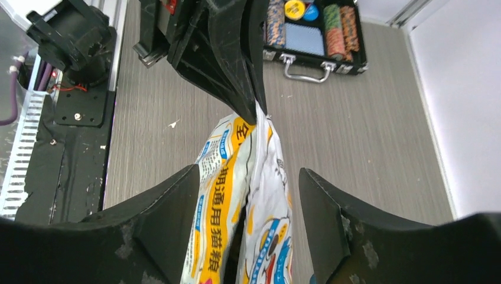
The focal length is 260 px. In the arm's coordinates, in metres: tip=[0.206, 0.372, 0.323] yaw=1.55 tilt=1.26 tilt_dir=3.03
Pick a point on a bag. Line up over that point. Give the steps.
Bag: pixel (238, 160)
Going straight down, the gripper lands at: (224, 191)
Error right in the image ≈ 0.009 m
Error up in the image ≈ 0.026 m
Image right, in the arm's axes = (cos(yaw), sin(yaw)) = (cos(1.55), sin(1.55)) = (0.021, 1.000)
Image up, in the arm's axes = (-sin(yaw), cos(yaw)) = (-1.000, 0.021)
Move = error right × image right + error up × image up = 0.009 × (0.021, 1.000) + 0.026 × (-1.000, 0.021) = (-0.026, 0.010) m
Target = tip + move = (0.206, 0.372) + (-0.026, 0.010) = (0.180, 0.382) m
Length of the move = √((-0.026)² + 0.010²) = 0.028 m
Lined up to begin with (within 0.02 m)? 0.028 ≥ 0.02, so no
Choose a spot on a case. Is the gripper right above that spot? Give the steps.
Case: pixel (289, 56)
Going straight down, the gripper lands at: (224, 191)
Error right in the image ≈ 0.157 m
Error up in the image ≈ 0.318 m
Image right, in the arm's axes = (cos(yaw), sin(yaw)) = (cos(1.55), sin(1.55)) = (0.021, 1.000)
Image up, in the arm's axes = (-sin(yaw), cos(yaw)) = (-1.000, 0.021)
Move = error right × image right + error up × image up = 0.157 × (0.021, 1.000) + 0.318 × (-1.000, 0.021) = (-0.315, 0.164) m
Target = tip + move = (0.206, 0.372) + (-0.315, 0.164) = (-0.109, 0.536) m
Length of the move = √((-0.315)² + 0.164²) = 0.355 m
Lined up (within 0.02 m)? 0.355 ≥ 0.02, so no
